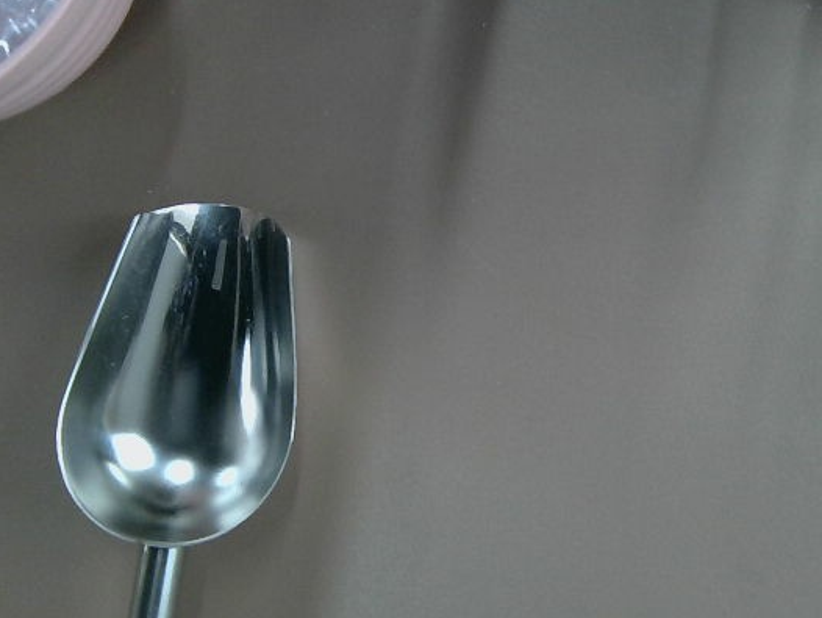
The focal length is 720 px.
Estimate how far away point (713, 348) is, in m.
0.332
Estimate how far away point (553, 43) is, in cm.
32.9
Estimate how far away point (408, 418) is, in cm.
33.4
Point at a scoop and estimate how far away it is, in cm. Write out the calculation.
Location: (177, 406)
Opposite edges: (61, 407), (274, 484)
Span in pixels = √((274 - 61)² + (484 - 407)²) = 226 px
Physical span ≈ 9.5 cm
Distance from the camera = focal length × physical span / span in pixels = 720 × 9.5 / 226 = 30.3 cm
